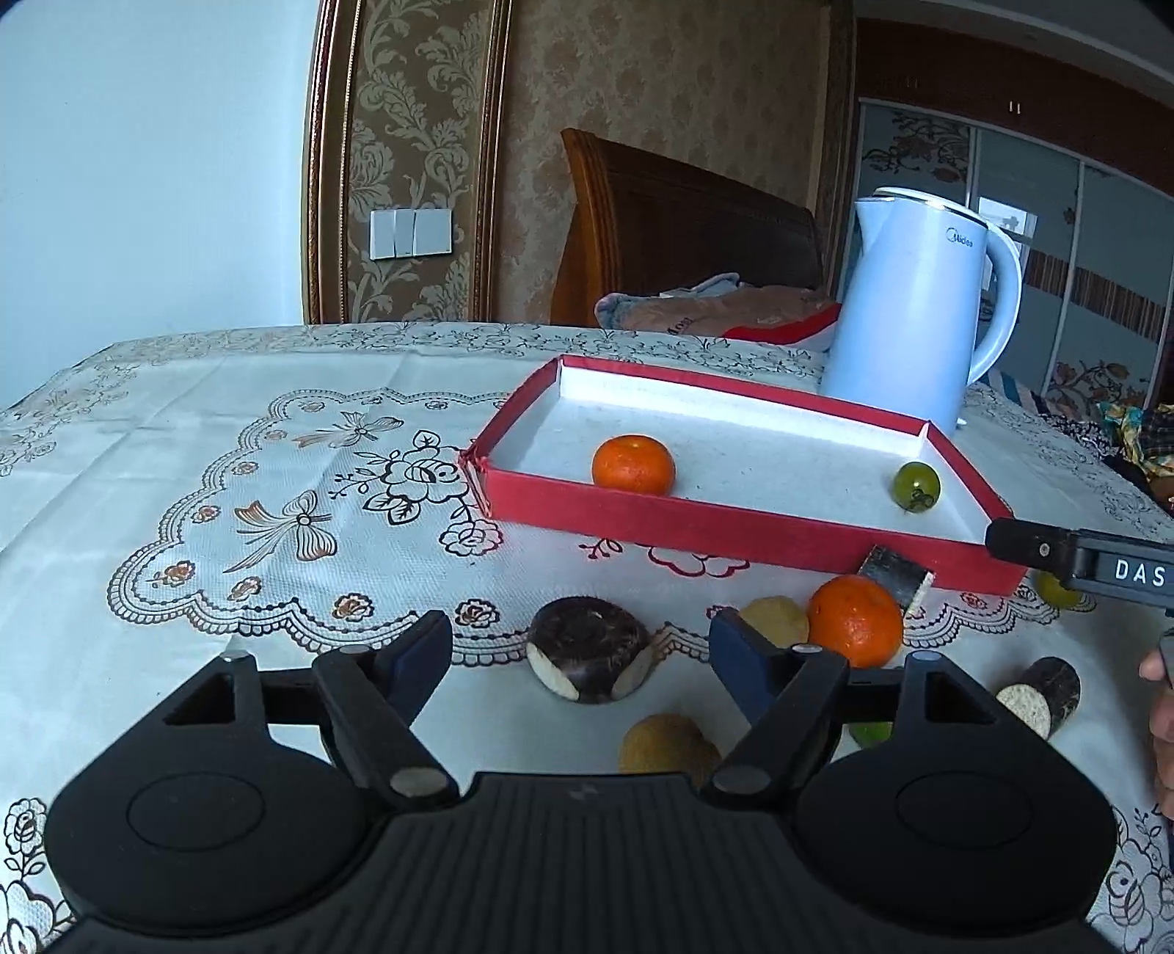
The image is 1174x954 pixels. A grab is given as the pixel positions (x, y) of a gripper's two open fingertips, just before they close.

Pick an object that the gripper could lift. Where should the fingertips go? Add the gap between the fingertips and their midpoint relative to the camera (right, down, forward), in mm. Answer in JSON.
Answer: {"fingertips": [[498, 647], [677, 671]], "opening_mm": 66, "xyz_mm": [2, 63, 194]}

